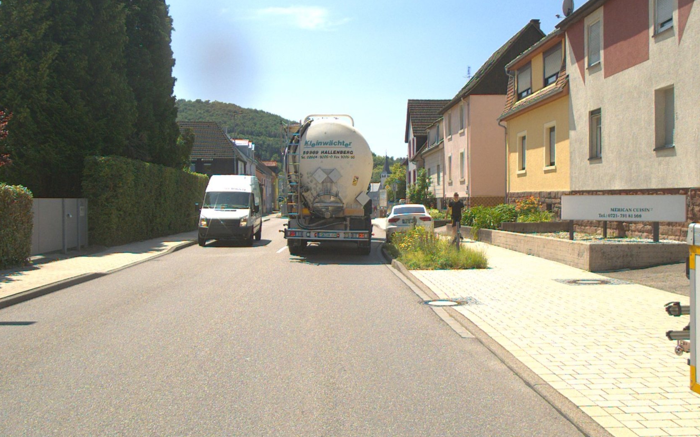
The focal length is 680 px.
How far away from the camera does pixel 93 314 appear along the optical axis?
371 inches

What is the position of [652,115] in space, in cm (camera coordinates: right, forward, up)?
(780, 1746, 254)

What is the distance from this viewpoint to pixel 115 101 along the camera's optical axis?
25.0 metres

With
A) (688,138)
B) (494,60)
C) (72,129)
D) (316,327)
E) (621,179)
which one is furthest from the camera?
(494,60)

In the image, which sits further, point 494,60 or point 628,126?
point 494,60

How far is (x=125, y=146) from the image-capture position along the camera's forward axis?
84.7 feet

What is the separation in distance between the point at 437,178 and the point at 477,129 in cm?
1125

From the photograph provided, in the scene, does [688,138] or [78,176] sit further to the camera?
[78,176]

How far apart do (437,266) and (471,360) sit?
8881 millimetres

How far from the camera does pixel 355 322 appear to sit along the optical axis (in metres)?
8.74

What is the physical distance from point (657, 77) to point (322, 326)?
12.8 metres

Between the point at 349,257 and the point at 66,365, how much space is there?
1323 centimetres

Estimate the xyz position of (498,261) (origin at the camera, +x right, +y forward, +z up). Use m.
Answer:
(3.65, 16.67, -1.01)

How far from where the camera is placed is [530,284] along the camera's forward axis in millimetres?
12148

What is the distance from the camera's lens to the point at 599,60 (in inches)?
818

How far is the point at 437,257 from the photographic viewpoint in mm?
15818

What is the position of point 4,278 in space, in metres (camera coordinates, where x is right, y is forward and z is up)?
(-6.43, 12.53, -1.08)

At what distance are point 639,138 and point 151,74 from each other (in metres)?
20.6

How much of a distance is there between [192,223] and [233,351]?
1097 inches

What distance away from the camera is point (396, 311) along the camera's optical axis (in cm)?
973

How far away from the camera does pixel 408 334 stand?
8014 mm

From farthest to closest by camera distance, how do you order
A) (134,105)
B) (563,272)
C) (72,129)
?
(134,105) → (72,129) → (563,272)

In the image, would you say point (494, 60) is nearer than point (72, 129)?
No
